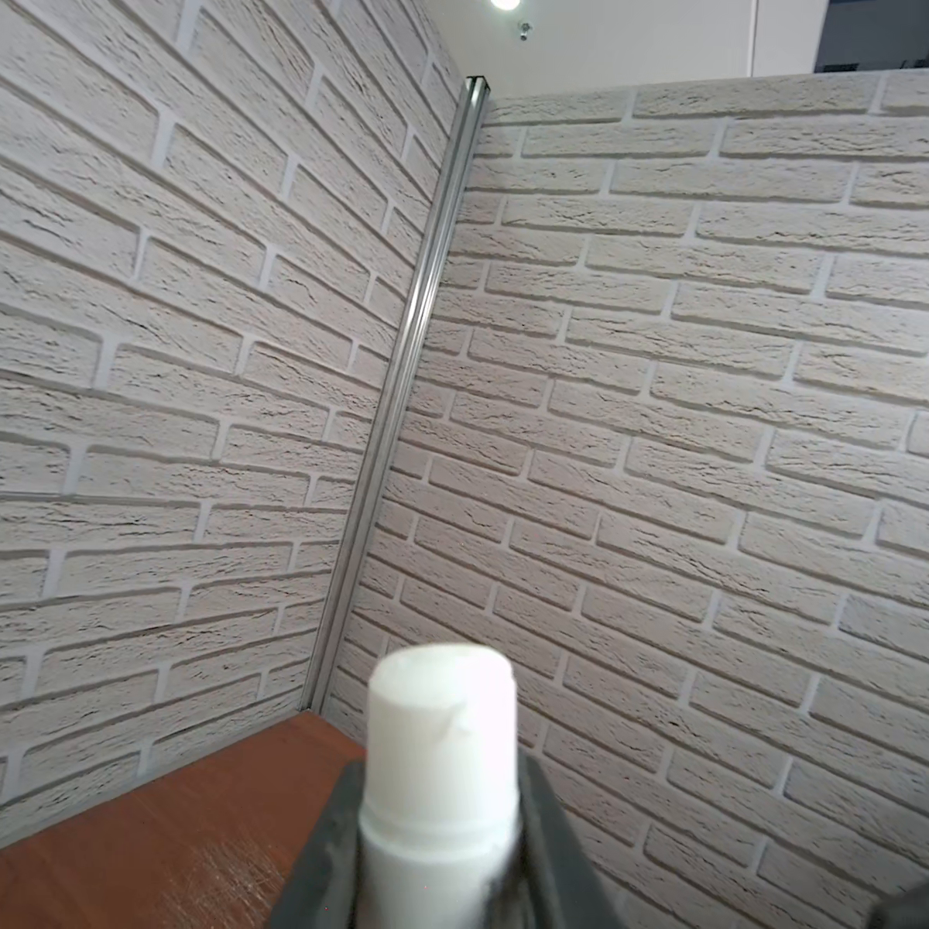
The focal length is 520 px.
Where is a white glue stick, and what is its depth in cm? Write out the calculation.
Pixel: (437, 817)
Edge pixels: (364, 785), (517, 788)
Apparent size = sqrt((517 - 364)**2 + (788 - 785)**2) = 153 px
True size ~ 2.2 cm
Depth = focal length * true size / apparent size = 520 * 2.2 / 153 = 7.5 cm
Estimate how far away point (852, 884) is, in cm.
55.1
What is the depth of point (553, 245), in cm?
72.9
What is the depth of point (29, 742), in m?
0.502
